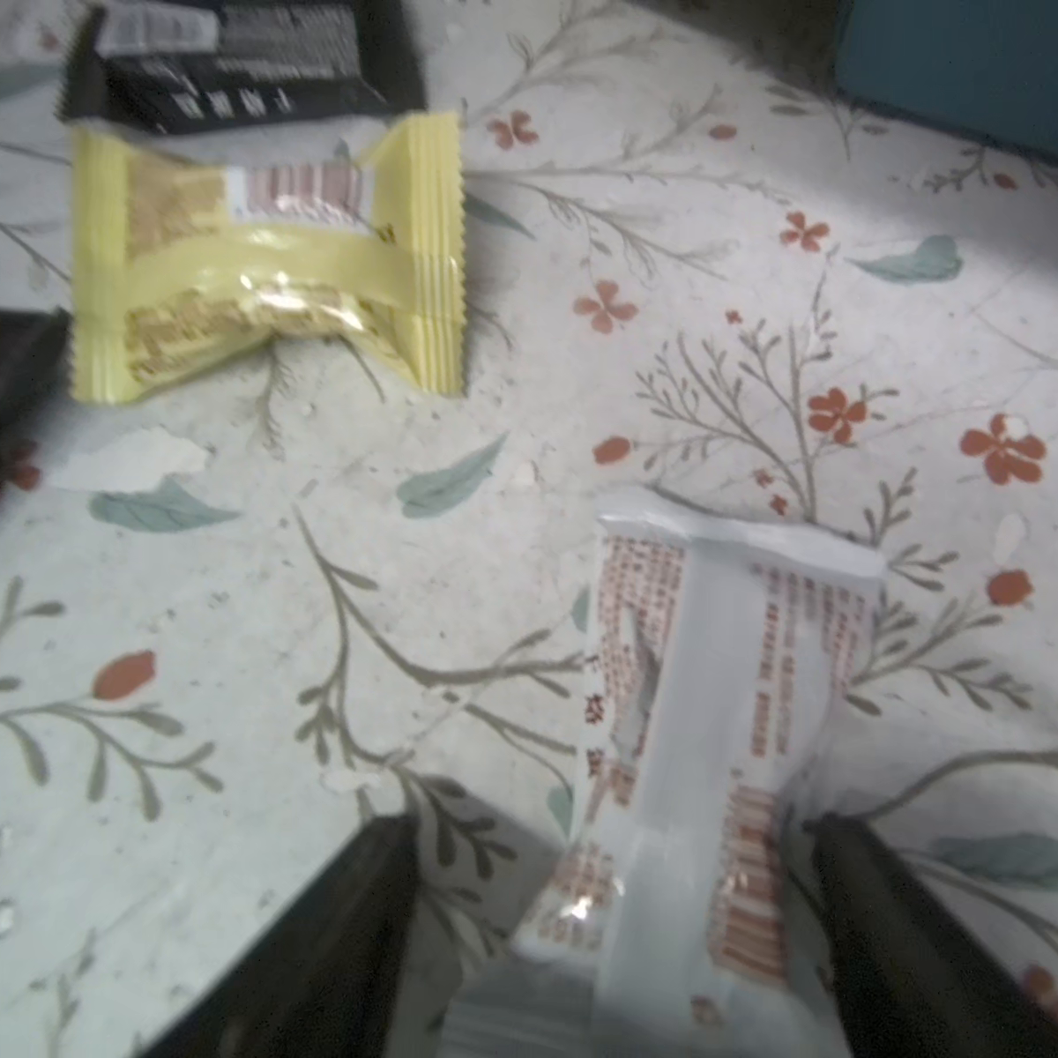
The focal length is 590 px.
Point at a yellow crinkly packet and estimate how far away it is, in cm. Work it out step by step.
Position in the image: (225, 258)
Endpoints: (74, 263), (463, 253)
Size in pixels = sqrt((463 - 74)**2 + (263 - 253)**2) = 389 px
Real size ~ 8.0 cm
Depth = focal length * real size / size in pixels = 590 * 8.0 / 389 = 12.1 cm
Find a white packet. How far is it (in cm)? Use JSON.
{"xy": [730, 622], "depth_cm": 10.9}
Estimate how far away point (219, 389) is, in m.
0.13
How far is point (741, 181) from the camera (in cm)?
15.8
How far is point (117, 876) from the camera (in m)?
0.10
